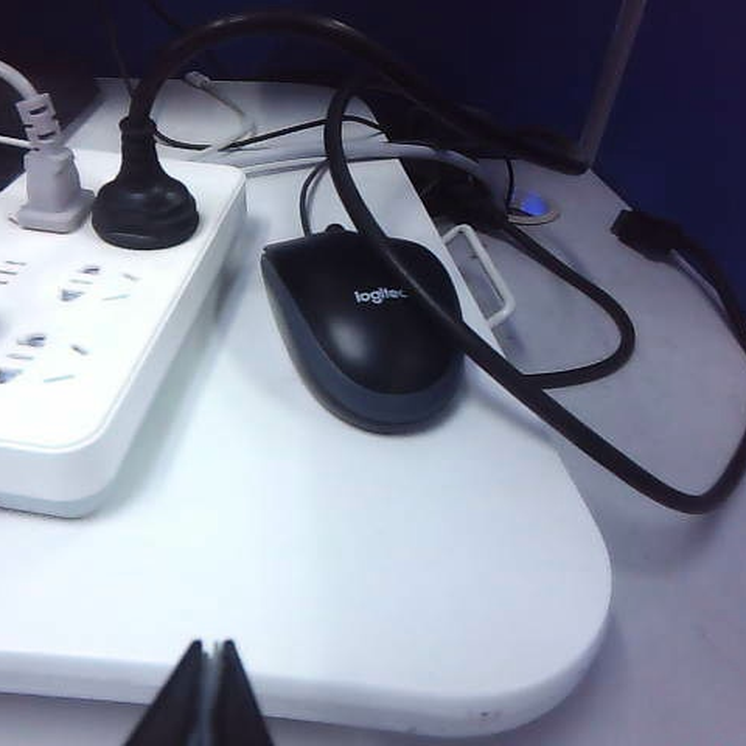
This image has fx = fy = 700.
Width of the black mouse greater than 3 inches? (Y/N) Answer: N.
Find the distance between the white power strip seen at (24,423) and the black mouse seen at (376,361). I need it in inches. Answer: 4.0 inches.
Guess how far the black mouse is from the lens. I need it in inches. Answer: 8.3 inches.
